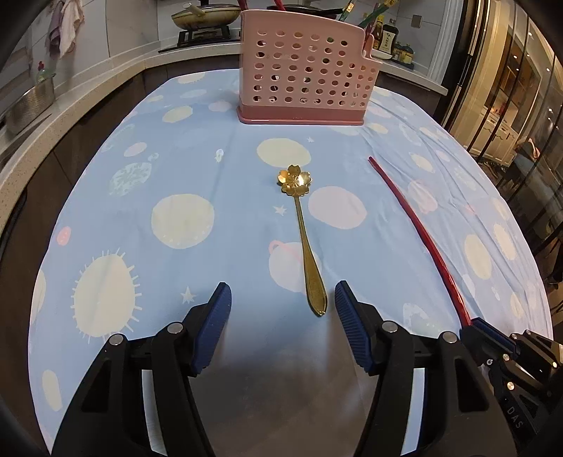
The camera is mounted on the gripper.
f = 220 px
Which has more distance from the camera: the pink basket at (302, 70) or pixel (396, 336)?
the pink basket at (302, 70)
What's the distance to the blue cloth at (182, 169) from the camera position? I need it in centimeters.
18.1 centimeters
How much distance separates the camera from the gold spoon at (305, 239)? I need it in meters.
0.150 meters
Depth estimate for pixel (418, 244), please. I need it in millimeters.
158 millimeters
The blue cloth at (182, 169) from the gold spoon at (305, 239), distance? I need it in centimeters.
12.9 centimeters
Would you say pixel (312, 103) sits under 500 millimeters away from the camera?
yes
